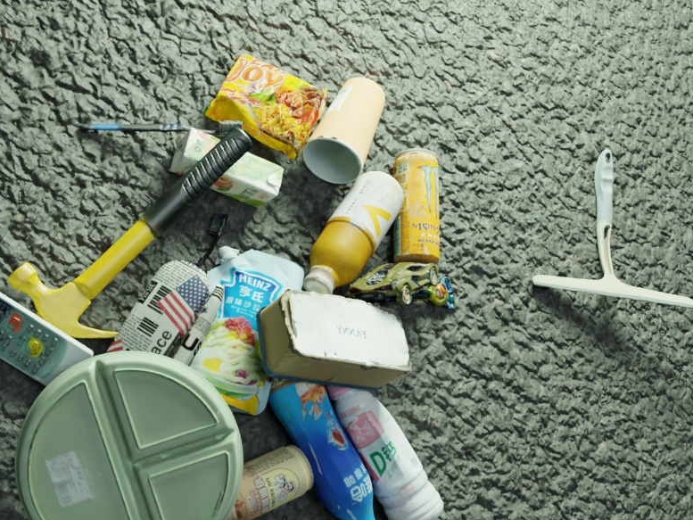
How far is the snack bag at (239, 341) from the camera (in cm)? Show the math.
Opposite edges: (275, 255), (231, 407)
Real size ≈ 18.0 cm
Size in the image = √((275 - 231)² + (407 - 255)²) = 158 px
Focal length ≈ 820 px
Distance = focal length · real size / size in the image = 820 · 18.0 / 158 = 93.4 cm
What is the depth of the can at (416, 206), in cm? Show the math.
Opposite edges: (415, 148), (416, 262)
Real size ≈ 14.7 cm
Size in the image = √((416 - 415)² + (262 - 148)²) = 114 px
Distance = focal length · real size / size in the image = 820 · 14.7 / 114 = 105.7 cm
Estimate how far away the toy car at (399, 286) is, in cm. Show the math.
Opposite edges: (348, 285), (451, 287)
Real size ≈ 12.4 cm
Size in the image = √((451 - 348)² + (287 - 285)²) = 103 px
Distance = focal length · real size / size in the image = 820 · 12.4 / 103 = 98.7 cm
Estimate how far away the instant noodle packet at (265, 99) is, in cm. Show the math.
Opposite edges: (222, 82), (313, 127)
Real size ≈ 12.3 cm
Size in the image = √((313 - 222)² + (127 - 82)²) = 102 px
Distance = focal length · real size / size in the image = 820 · 12.3 / 102 = 98.9 cm
